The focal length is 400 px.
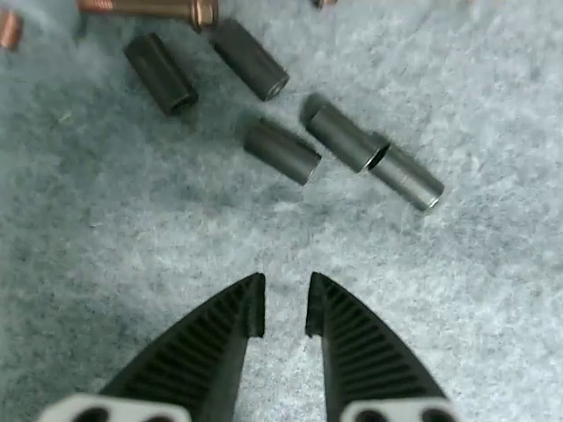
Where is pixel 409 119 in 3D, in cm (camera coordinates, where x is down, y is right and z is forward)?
(-4.7, 5.9, 20.1)

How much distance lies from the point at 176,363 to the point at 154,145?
12.9 cm

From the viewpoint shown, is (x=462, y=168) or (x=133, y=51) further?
(x=462, y=168)

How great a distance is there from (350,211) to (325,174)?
2.3 centimetres

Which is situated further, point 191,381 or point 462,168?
point 462,168

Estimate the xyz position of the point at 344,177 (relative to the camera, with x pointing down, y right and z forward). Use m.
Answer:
(-0.017, 0.026, 0.199)

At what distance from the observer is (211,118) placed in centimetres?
19.4

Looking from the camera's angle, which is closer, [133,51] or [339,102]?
[133,51]

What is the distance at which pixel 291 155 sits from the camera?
18.7 centimetres

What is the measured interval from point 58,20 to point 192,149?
8.7 cm

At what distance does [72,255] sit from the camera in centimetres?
18.9

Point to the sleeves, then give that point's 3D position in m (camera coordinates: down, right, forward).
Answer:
(281, 152), at (-0.028, -0.005, 0.187)

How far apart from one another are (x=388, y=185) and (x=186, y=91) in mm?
107

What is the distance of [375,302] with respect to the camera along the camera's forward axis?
20.1cm

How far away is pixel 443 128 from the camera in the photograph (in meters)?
0.203

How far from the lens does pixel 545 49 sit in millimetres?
206

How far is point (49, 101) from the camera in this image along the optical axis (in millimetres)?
188

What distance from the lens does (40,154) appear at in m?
0.188
